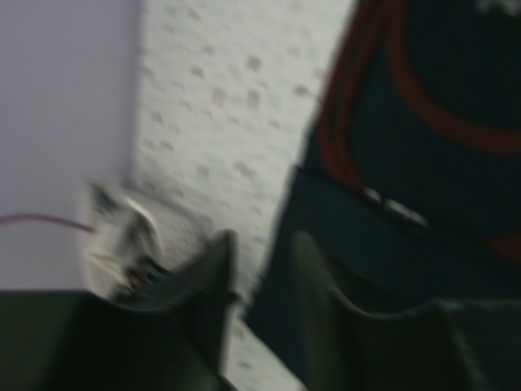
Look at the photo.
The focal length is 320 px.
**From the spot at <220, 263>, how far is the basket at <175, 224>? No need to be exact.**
Estimated: 393 mm.

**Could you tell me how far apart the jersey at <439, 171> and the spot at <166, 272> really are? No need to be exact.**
About 334 mm.

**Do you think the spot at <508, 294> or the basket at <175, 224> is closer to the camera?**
I'd say the spot at <508, 294>.

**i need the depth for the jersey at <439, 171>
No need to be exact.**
Its depth is about 260 mm.

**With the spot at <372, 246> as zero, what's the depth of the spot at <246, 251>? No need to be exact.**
by 142 mm

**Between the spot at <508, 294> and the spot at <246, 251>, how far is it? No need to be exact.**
I'd say 296 mm.

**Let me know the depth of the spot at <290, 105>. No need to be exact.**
374 mm, roughly.

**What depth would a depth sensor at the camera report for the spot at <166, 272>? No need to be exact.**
About 414 mm.

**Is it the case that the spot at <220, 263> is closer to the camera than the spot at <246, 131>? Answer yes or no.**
Yes

